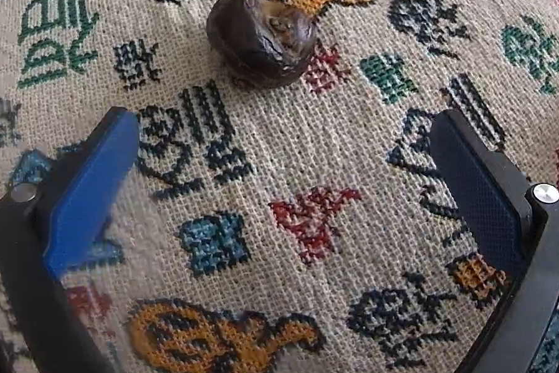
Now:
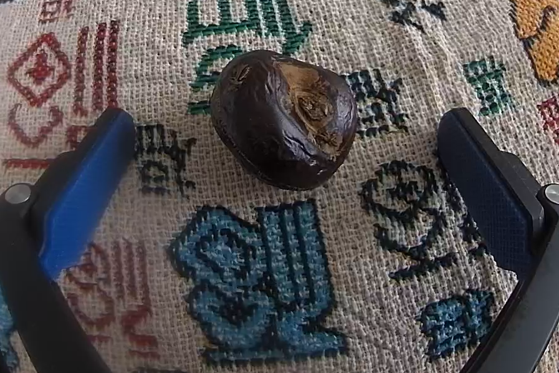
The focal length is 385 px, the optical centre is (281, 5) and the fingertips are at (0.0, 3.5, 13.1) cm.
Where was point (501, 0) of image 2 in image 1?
out of view
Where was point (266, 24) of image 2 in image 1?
[70, 19]
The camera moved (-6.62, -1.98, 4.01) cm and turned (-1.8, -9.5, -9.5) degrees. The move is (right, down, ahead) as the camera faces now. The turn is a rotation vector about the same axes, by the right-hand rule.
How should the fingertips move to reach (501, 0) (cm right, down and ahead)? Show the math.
Match in image 1: out of view, so can't triangulate
Depth by eye ~ 13.9 cm
Right of the camera ~ 9.0 cm
Down from the camera ~ -0.2 cm
Offset = (right, down, depth) - fingertips = (9.0, -0.2, 13.9) - (0.0, 3.5, 13.1) = (9.0, -3.7, 0.8) cm
Would closing now pinch that exact spot? no
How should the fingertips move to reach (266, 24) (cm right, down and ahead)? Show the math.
Match in image 1: (70, 19)
Lens distortion: too large to triangulate
Depth by eye ~ 13.6 cm
Right of the camera = (x - centre x) * depth / focal length = (266 - 281) * 13.6 / 385 = -0.5 cm
Down from the camera = (y - centre y) * depth / focal length = (24 - 5) * 13.6 / 385 = 0.7 cm
Offset = (right, down, depth) - fingertips = (-0.5, 0.7, 13.6) - (0.0, 3.5, 13.1) = (-0.5, -2.8, 0.5) cm
Would closing now pinch that exact spot? no
